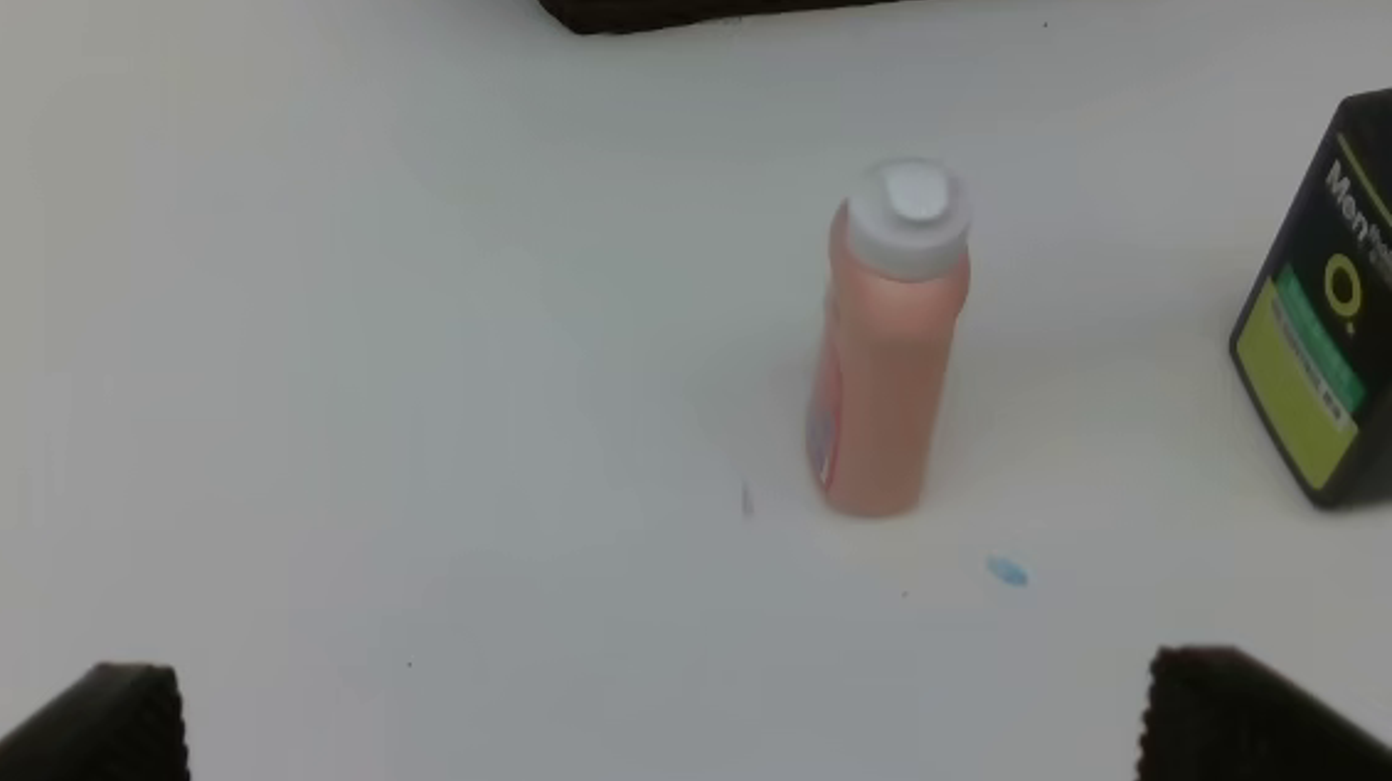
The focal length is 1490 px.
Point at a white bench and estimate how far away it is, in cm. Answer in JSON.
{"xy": [188, 235], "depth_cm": 50.6}
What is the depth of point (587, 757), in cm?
37.9
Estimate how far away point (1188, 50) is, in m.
0.547
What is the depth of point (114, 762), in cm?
10.7
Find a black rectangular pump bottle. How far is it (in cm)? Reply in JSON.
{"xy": [1324, 336], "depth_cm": 39.1}
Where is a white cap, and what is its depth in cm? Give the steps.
Position in the image: (907, 222)
Opposite edges: (848, 220), (969, 220)
Size in pixels = 969 − 848 = 121 px
Actual size ≈ 2.7 cm
Distance = focal length × actual size / size in pixels = 1490 × 2.7 / 121 = 33.2 cm
